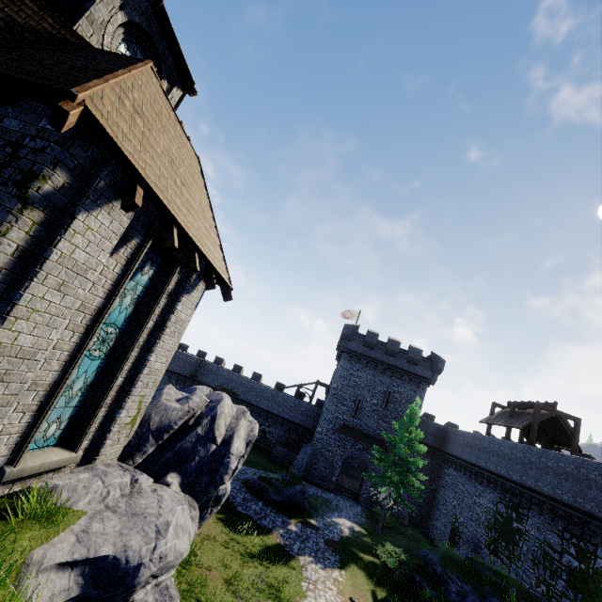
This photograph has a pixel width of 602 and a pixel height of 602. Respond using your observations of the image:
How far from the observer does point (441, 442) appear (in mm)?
33594

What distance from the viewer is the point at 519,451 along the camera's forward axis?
21.5 meters

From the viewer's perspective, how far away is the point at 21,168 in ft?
13.8

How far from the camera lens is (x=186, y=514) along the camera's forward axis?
7469mm

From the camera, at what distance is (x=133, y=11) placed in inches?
329

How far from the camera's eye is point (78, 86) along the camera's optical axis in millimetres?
3887

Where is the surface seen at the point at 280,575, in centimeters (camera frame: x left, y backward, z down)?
(92, -1366, 1244)

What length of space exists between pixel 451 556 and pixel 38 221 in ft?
79.7

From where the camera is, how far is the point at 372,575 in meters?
16.9

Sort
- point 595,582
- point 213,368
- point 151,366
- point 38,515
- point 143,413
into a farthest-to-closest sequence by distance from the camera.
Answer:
1. point 213,368
2. point 595,582
3. point 143,413
4. point 151,366
5. point 38,515

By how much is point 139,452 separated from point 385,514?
25.9 meters

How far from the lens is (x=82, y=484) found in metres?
6.18

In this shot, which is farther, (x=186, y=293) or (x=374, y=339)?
(x=374, y=339)

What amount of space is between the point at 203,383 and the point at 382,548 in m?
26.3

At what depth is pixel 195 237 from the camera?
24.8 feet

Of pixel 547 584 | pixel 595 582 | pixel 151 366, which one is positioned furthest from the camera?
pixel 547 584

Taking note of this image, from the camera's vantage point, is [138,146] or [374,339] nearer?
[138,146]

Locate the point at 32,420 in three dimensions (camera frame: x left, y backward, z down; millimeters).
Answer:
(4809, -5391, 2148)

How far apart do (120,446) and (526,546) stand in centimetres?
2451

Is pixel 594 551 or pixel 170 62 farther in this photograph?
pixel 594 551

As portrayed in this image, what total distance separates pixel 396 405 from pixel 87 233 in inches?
1333

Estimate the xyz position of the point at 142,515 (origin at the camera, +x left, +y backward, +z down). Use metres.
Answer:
(3.36, -6.38, 4.56)

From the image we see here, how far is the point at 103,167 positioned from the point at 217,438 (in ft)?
29.5
